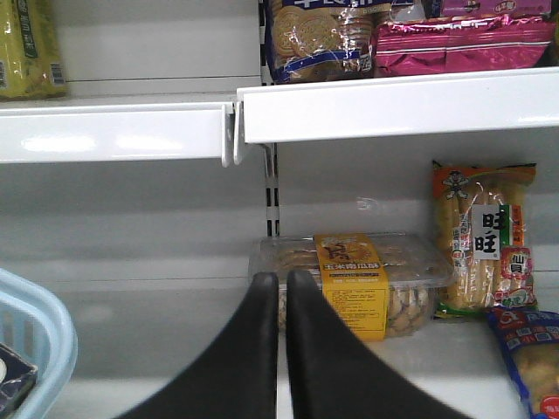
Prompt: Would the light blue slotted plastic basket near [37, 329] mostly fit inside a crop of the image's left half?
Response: yes

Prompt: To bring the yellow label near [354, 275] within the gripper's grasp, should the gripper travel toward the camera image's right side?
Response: yes

